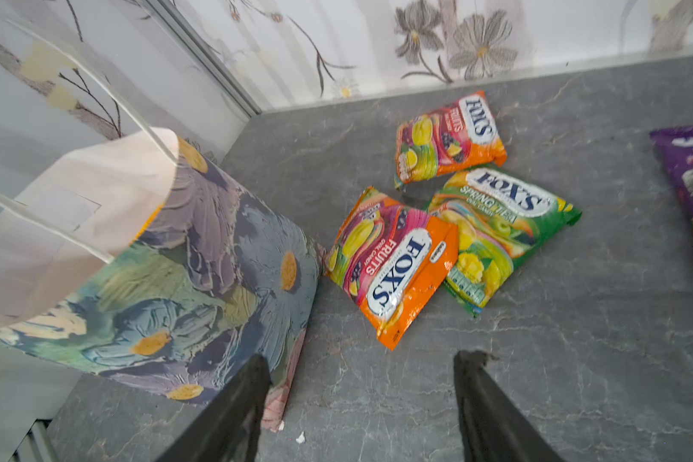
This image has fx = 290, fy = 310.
Which direction in the picture, left or right, would the orange packet located at [394, 253] travel if it were pushed directly toward the gripper?
1. right
2. left
Answer:
2. left
If motion from the glossy green-yellow snack packet located at [507, 216]'s position to the orange packet located at [394, 253]'s position continued one more equal step, would it end up to the left or right of the orange packet located at [394, 253]?
1. left
2. right
Answer:
1. left
Which direction, left or right, would the glossy green-yellow snack packet located at [507, 216] travel in this view if relocated to the gripper's other side?
1. left
2. right
Answer:
1. left
